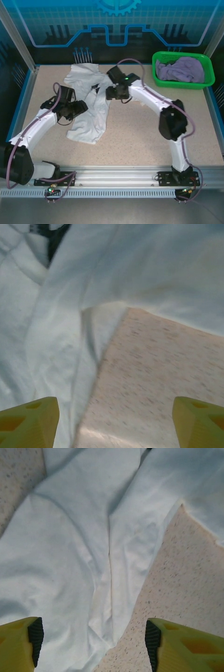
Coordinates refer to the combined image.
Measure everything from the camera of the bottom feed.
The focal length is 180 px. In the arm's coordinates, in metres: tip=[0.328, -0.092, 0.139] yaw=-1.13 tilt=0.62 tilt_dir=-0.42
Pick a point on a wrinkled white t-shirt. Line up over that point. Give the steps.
Wrinkled white t-shirt: pixel (81, 541)
Spot straight below the gripper: (41, 582)
Error right in the picture ~ 0.046 m
Error up in the picture ~ 0.044 m
Picture right, in the arm's axes = (cos(yaw), sin(yaw)) = (cos(-1.13), sin(-1.13)) = (0.427, -0.904)
Picture up, in the arm's axes = (-sin(yaw), cos(yaw)) = (0.904, 0.427)
Move = error right * picture right + error up * picture up = 0.046 * (0.427, -0.904) + 0.044 * (0.904, 0.427) = (0.059, -0.023) m
New position = tip + move = (0.328, -0.092) + (0.059, -0.023) = (0.387, -0.115) m
Length of the move = sqrt(0.059**2 + (-0.023)**2) = 0.063 m
Already lined up (within 0.02 m)? 0.063 >= 0.02, so no
